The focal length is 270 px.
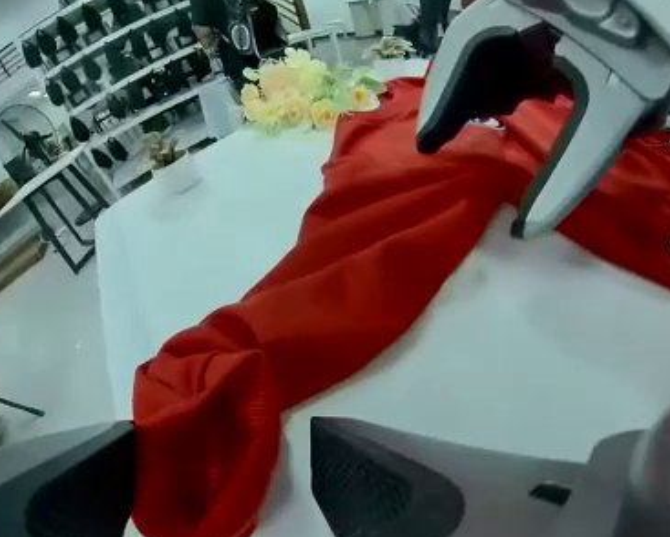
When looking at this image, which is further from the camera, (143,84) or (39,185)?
(143,84)

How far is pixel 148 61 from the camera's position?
1828mm

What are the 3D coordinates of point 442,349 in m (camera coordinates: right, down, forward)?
(0.061, 0.043, 0.154)

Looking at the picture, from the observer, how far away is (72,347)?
3.489ft

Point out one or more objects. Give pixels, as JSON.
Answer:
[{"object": "bunched cuff", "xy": [198, 439]}]

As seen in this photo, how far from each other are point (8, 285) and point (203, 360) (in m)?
3.522

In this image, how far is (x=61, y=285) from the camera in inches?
56.39

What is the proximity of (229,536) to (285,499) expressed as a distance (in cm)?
3.1

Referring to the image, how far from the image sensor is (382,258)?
0.164 m

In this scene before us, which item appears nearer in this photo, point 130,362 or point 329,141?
point 130,362

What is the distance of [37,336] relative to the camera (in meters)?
1.108

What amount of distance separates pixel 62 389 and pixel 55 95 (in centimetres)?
244.7

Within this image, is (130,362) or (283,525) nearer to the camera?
(283,525)

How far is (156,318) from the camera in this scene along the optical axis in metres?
0.183

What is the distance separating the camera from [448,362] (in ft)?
0.490

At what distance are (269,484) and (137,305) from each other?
18.1cm

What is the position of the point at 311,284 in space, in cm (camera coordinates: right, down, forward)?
(-1.3, 0.9, 15.8)

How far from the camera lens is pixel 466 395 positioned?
0.449 ft
